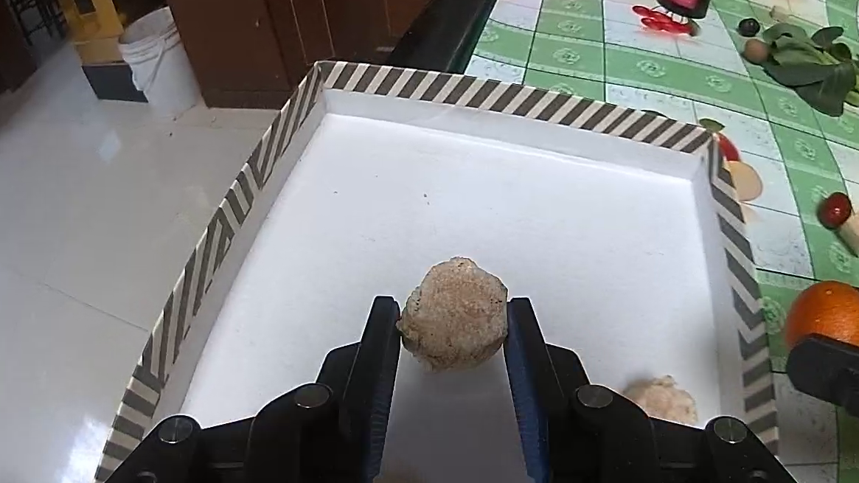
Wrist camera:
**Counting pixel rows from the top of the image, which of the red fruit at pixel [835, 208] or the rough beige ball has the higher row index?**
the rough beige ball

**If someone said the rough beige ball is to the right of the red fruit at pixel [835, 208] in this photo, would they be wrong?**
yes

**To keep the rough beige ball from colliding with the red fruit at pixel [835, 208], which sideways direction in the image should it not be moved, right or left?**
right

